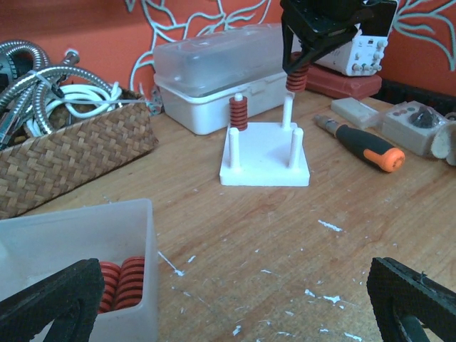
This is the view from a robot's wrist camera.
Does the woven basket seen at (43,167) lie closer than 0.2 meters to the tips of the claw?
[A] No
[B] Yes
[A]

What's the forward offset of the translucent plastic bin seen at (40,245) from the fingertips along the tool axis?
[A] 0.092 meters
[B] 0.066 meters
[C] 0.129 meters
[C]

Tool tip moves 0.6 meters along its heading. Still short of the large spring seen at (238,102) afterwards?
[A] No
[B] Yes
[A]

Is the gap between the fingertips and the screwdriver seen at (368,146) smaller than 0.2 meters?
[A] No
[B] Yes
[A]

Is the large spring seen at (238,102) on the gripper's line, within 0.03 meters?
[A] No
[B] Yes
[B]

